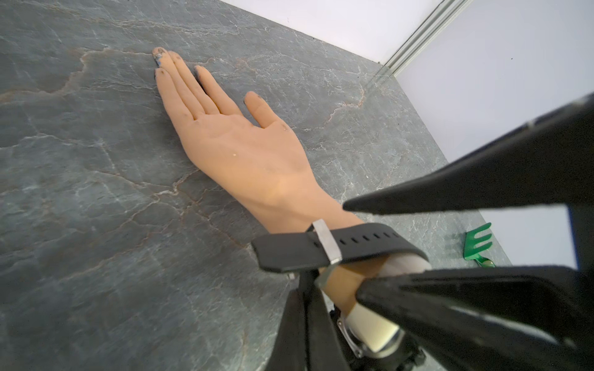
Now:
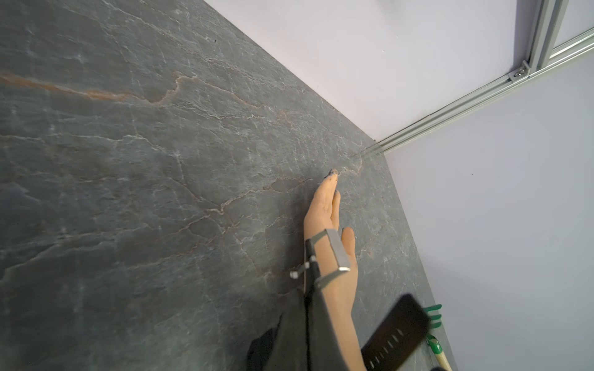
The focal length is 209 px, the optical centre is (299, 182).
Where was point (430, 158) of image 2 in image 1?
[451, 58]
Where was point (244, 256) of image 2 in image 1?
[216, 232]
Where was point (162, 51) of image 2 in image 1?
[54, 29]
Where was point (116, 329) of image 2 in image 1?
[57, 348]
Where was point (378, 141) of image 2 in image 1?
[384, 63]
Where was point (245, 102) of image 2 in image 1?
[185, 61]
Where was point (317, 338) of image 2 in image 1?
on the gripper
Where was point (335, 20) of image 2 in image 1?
out of view
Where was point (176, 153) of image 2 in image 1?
[99, 142]
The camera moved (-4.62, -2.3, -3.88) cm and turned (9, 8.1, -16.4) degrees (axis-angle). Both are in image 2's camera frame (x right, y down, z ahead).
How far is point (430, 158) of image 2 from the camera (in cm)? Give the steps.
In image 1: (451, 58)
Lens distortion: small, but non-square pixels can throw off triangulation
Depth ~ 62.7 cm
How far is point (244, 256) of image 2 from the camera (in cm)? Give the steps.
In image 1: (216, 232)
Lens distortion: small
With the camera's turn undone = (216, 232) rotated by (-9, -8.1, 16.4) degrees = (158, 239)
Disparity in x = 158 - 244 = -86 px
Pixels from centre = 158 - 299 = -141 px
Depth = (focal length * move right - pixels from centre * move ahead) / disparity = (209 * (-4.62) - (-141) * (-3.88)) / (-86) = (-965.58 - 547.08) / (-86) = -1512.66 / (-86) = 17.6 cm
